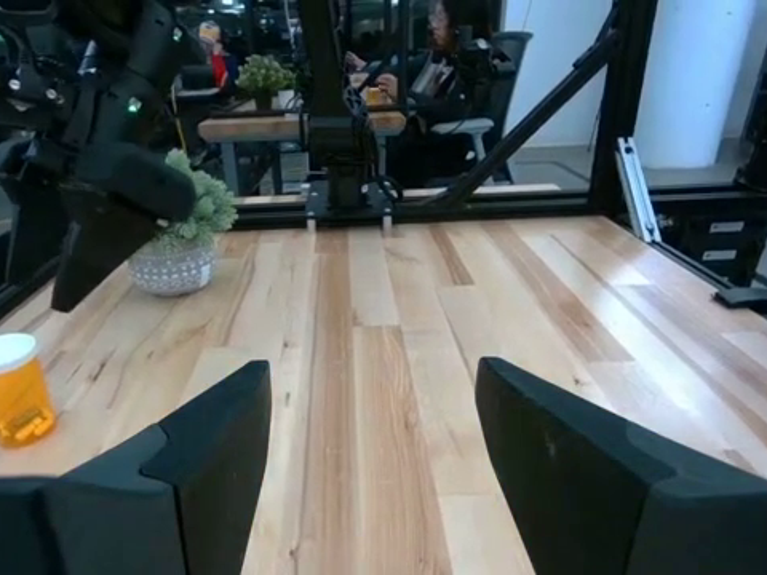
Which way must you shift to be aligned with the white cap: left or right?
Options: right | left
left
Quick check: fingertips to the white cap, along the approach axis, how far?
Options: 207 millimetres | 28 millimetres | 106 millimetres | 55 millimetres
207 millimetres
